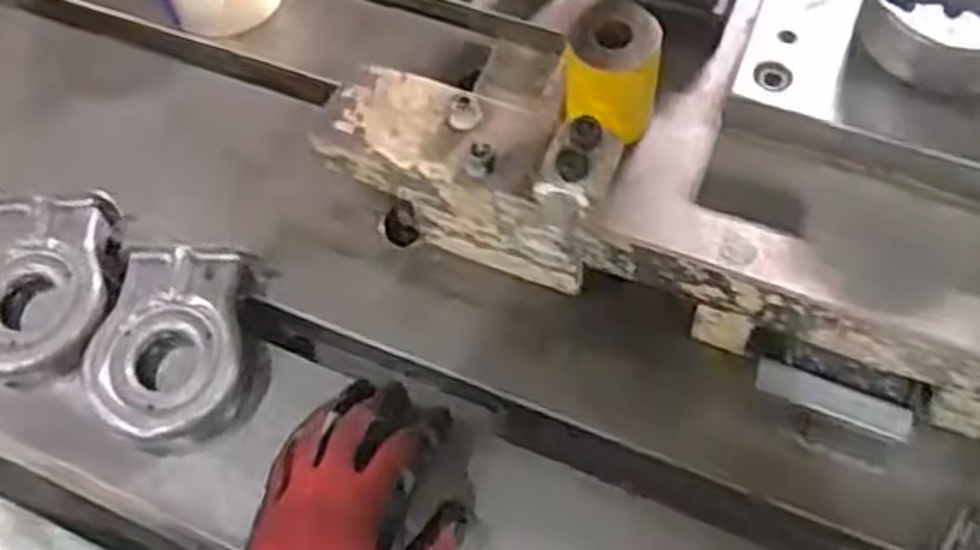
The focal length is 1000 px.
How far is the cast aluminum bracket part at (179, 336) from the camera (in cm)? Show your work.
Endpoints: (168, 247), (168, 449)
True size ≈ 12.5 cm
Apparent size = 449 − 247 = 202 px
Depth = focal length × true size ÷ apparent size = 1000 × 12.5 ÷ 202 = 61.9 cm
